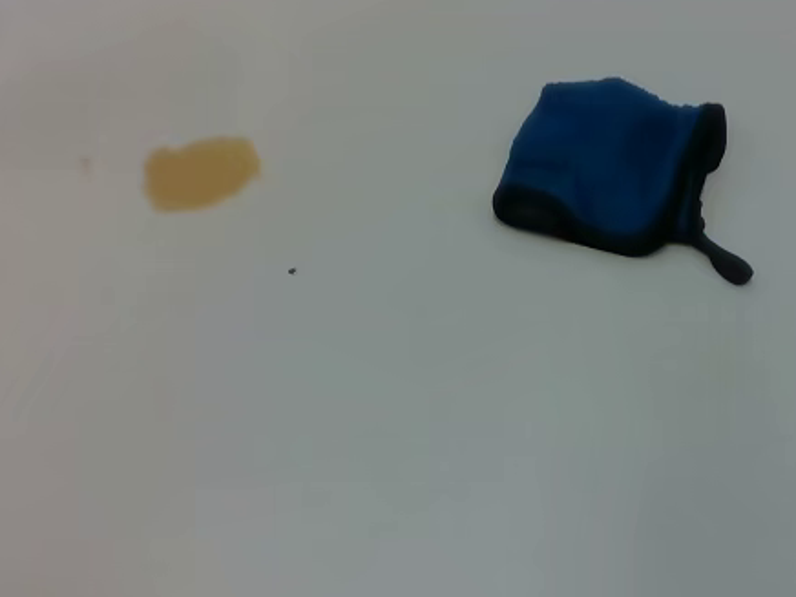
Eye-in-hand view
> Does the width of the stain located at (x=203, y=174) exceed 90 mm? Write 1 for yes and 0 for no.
0
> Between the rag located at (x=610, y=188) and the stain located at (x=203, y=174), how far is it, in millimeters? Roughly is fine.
232 mm
